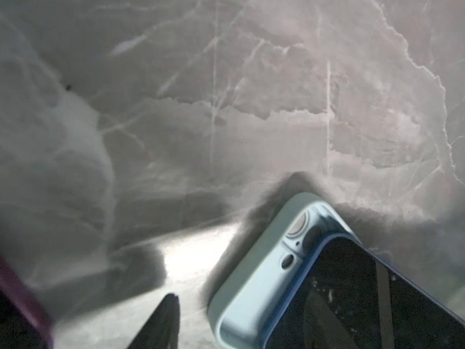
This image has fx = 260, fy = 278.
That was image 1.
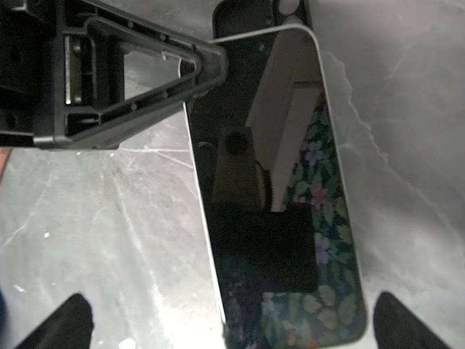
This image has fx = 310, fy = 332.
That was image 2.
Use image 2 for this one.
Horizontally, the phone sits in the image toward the right.
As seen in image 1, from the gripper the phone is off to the right.
